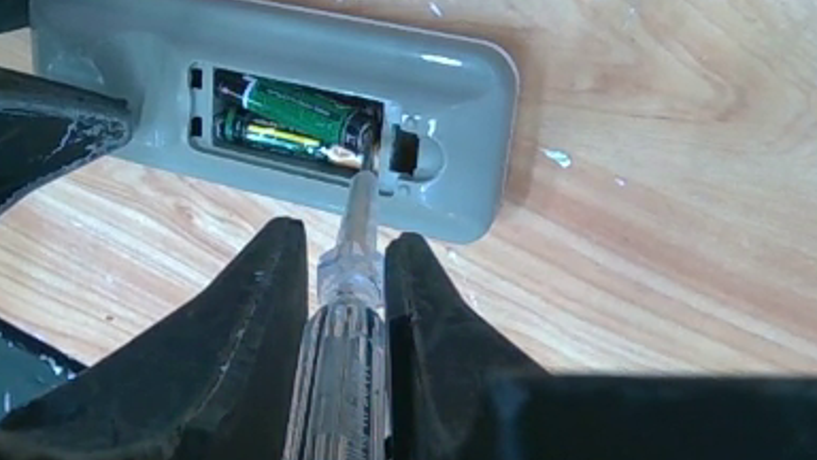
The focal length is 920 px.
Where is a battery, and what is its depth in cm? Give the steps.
Position in the image: (318, 116)
Opposite edges: (226, 78), (370, 138)
Apparent size = √((370 - 226)² + (138 - 78)²) = 156 px
Real size ≈ 3.9 cm
Distance = focal length × real size / apparent size = 920 × 3.9 / 156 = 23.0 cm
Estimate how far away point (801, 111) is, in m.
0.199
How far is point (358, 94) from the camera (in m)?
0.213
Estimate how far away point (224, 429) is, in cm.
7.0
